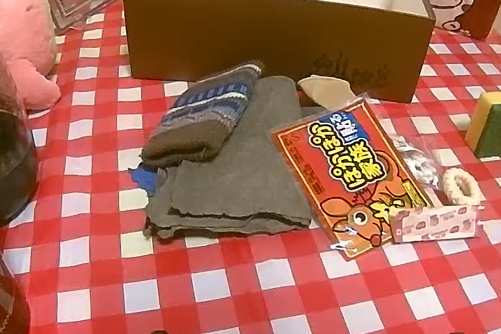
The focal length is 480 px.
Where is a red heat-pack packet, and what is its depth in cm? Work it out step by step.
Position in the image: (350, 173)
Edges: (314, 118), (392, 235)
Span in the image = √((392 - 314)² + (235 - 118)²) = 141 px
Actual span ≈ 13.7 cm
Distance = focal length · actual span / span in the image = 480 · 13.7 / 141 = 46.6 cm
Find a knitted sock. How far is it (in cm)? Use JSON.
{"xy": [208, 114], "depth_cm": 42.6}
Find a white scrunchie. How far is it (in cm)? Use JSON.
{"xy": [461, 187], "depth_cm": 48.0}
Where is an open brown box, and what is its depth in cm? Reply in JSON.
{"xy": [272, 37], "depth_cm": 50.5}
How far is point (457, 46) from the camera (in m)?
0.690
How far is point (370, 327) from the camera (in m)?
0.369
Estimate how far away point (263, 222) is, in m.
0.413
